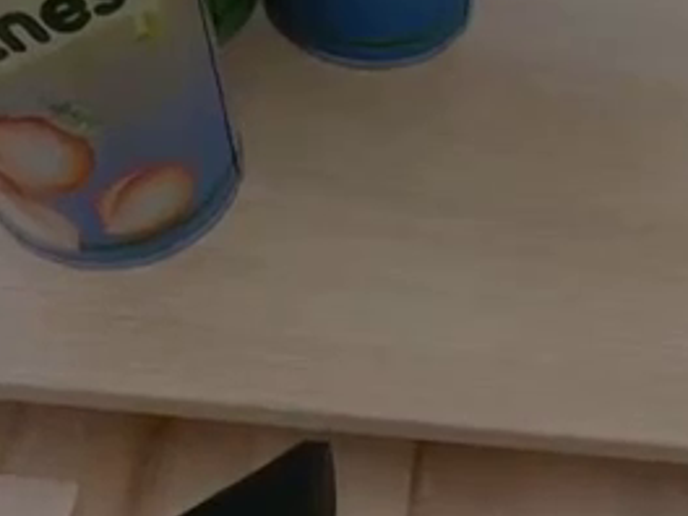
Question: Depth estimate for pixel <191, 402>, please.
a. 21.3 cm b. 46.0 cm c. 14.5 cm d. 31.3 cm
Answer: a

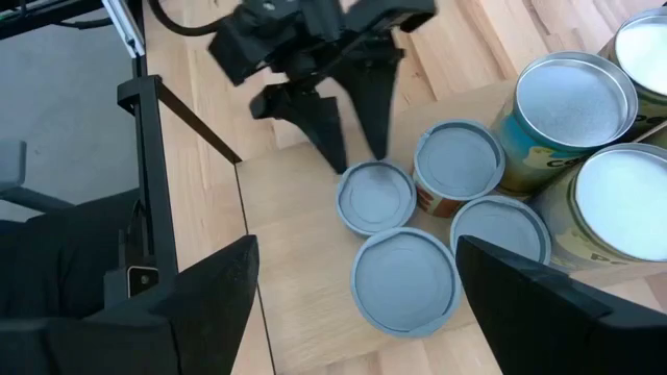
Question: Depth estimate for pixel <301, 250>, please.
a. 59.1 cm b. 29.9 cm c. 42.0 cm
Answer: b

